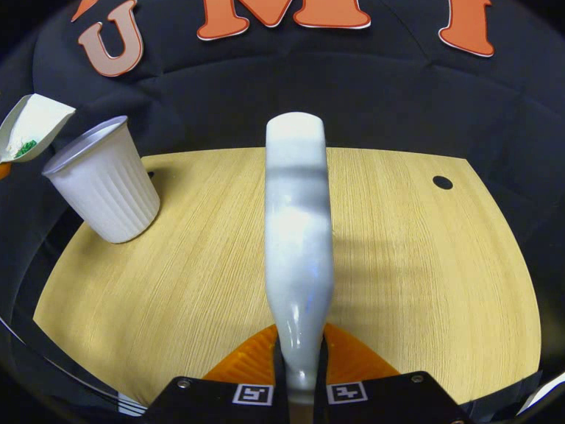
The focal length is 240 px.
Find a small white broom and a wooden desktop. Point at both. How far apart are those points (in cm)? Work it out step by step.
Small white broom: at (298, 227), depth ≈ 11.7 cm
Wooden desktop: at (408, 279), depth ≈ 28.8 cm
Gap across the image ≈ 18.2 cm
Depth gap = 28.8 - 11.7 = 17.1 cm
Total distance = √(gap across the image² + depth gap²) = √(18.2² + 17.1²) = 25.0 cm
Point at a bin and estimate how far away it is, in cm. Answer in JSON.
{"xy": [103, 179], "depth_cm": 27.5}
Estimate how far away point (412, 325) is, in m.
0.239
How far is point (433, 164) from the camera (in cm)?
48.0
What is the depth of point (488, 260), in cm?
28.2
